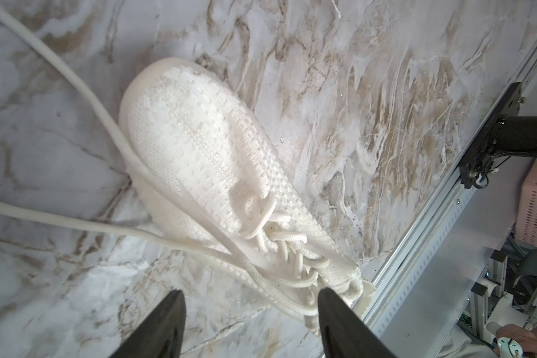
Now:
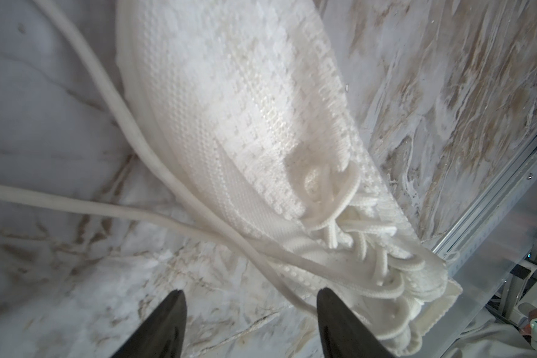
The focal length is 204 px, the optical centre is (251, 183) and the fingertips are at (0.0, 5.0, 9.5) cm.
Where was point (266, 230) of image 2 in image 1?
[217, 241]
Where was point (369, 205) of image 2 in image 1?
[284, 221]
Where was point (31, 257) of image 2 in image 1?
[40, 264]
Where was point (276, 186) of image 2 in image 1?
[221, 209]
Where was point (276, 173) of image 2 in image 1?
[221, 200]
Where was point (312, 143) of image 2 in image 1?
[247, 179]
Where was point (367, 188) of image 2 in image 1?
[288, 210]
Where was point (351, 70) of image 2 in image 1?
[284, 128]
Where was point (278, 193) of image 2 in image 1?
[222, 213]
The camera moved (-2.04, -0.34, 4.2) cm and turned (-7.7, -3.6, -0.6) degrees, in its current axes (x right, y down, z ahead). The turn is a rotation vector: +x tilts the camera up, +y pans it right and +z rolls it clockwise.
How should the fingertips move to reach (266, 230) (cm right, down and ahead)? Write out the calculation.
Match in image 1: (217, 241)
Lens distortion: small
Corrected for the turn = (217, 241) rotated by (7.7, 3.6, 0.6) degrees = (230, 212)
Shift in x = 230 − 266 = -36 px
Pixels from centre = 230 − 251 = -21 px
Depth = (focal length × move right − pixels from centre × move ahead) ÷ shift = (204 × (-2.04) − (-21) × 4.2) ÷ (-36) = (-416.16 − (-88.2)) ÷ (-36) = -327.96 ÷ (-36) = 9.1 cm
Right of the camera = (x − centre x) × depth ÷ focal length = (266 − 251) × 9.1 ÷ 204 = 0.7 cm
Down from the camera = (y − centre y) × depth ÷ focal length = (230 − 183) × 9.1 ÷ 204 = 2.1 cm
From the fingertips = (right, down, depth) − fingertips = (0.7, 2.1, 9.1) − (0.0, 5.0, 9.5) = (0.7, -2.9, -0.4) cm
Between the fingers? no
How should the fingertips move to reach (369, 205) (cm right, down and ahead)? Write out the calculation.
Match in image 1: (284, 221)
Lens distortion: small
Corrected for the turn = (284, 221) rotated by (7.7, 3.6, 0.6) degrees = (296, 194)
Shift in x = 296 − 369 = -73 px
Pixels from centre = 296 − 251 = 45 px
Depth = (focal length × move right − pixels from centre × move ahead) ÷ shift = (204 × (-2.04) − 45 × 4.2) ÷ (-73) = (-416.16 − 189) ÷ (-73) = -605.16 ÷ (-73) = 8.3 cm
Right of the camera = (x − centre x) × depth ÷ focal length = (369 − 251) × 8.3 ÷ 204 = 4.8 cm
Down from the camera = (y − centre y) × depth ÷ focal length = (205 − 183) × 8.3 ÷ 204 = 0.9 cm
From the fingertips = (right, down, depth) − fingertips = (4.8, 0.9, 8.3) − (0.0, 5.0, 9.5) = (4.8, -4.1, -1.2) cm
Between the fingers? no
